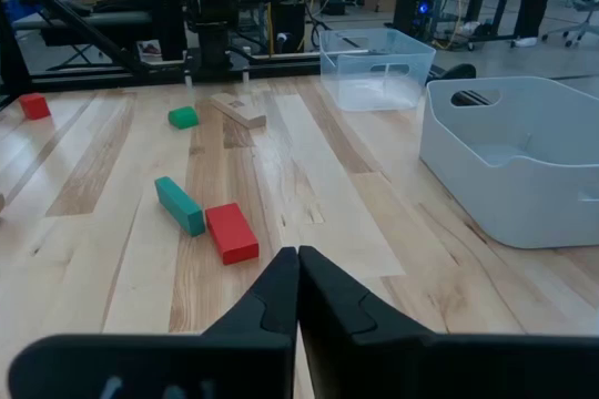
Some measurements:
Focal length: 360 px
Input: Under the rule 'ignore the plain light wood block at pixel x=244, y=114 unless it is the farther of it and the green block at pixel x=181, y=205 from the lens', is the plain light wood block at pixel x=244, y=114 ignored? Return JSON.
Output: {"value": "no"}
Input: If the only one of the plain light wood block at pixel x=244, y=114 and the green block at pixel x=181, y=205 left unmoved is the one nearest the lens, is the green block at pixel x=181, y=205 left unmoved? Return JSON.
Output: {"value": "yes"}
